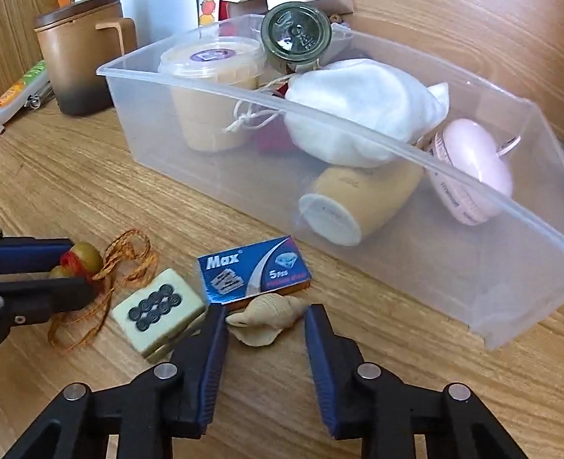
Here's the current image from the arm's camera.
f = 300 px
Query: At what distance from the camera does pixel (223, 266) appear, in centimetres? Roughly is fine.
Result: 14 cm or so.
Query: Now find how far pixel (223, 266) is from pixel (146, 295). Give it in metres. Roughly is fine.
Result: I'd say 0.04 m.
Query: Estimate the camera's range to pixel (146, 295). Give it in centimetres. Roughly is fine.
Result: It's 12 cm away.
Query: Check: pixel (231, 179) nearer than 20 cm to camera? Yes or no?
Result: yes
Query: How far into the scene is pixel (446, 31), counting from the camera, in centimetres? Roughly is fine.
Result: It's 25 cm away.
